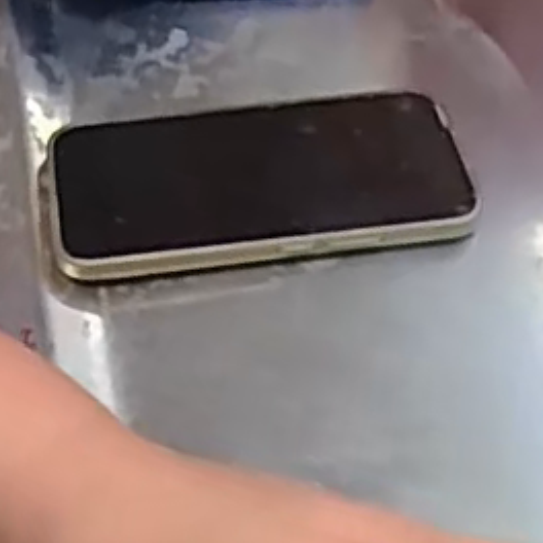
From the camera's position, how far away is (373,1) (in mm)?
514

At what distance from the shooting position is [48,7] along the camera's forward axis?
0.505 metres

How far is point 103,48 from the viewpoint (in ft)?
1.607

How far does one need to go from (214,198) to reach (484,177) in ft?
0.347

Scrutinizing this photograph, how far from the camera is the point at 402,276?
1.380 ft

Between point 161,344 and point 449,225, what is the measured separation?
0.112m

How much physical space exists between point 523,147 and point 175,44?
0.498ft

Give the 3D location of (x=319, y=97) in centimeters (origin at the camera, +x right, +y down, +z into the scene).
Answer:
(1.9, -6.9, 46.0)

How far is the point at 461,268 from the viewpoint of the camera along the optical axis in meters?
0.420

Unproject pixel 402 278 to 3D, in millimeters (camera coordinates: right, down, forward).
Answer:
(47, 2, 420)

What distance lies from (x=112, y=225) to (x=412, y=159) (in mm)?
115

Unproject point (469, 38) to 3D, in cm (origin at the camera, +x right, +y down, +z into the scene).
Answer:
(8.4, -10.0, 49.7)

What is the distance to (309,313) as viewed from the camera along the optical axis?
0.412m

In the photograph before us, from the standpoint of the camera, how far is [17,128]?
17.79 inches

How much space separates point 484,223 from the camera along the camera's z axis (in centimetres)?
43.0

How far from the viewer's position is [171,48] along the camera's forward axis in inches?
19.33

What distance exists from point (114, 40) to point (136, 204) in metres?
0.106
